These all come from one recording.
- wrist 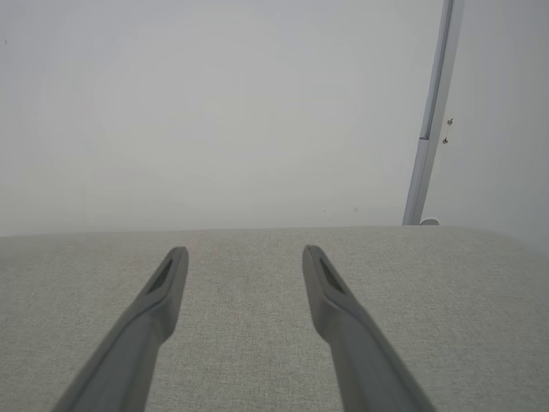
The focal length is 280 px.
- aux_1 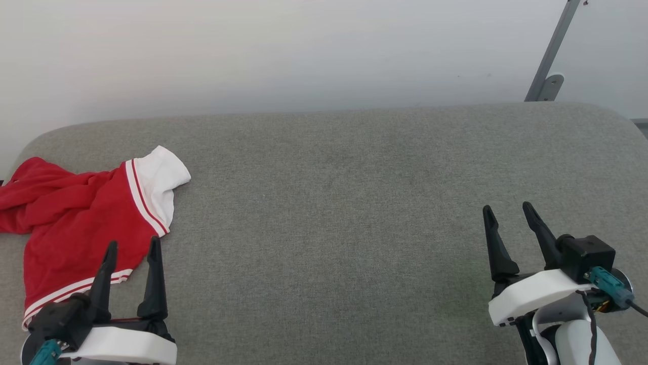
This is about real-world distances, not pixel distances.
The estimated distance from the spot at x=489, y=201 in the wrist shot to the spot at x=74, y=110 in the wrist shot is 36.8 inches.
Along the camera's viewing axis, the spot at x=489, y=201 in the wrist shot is 28.2 inches out.
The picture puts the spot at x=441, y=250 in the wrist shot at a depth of 16.4 inches.
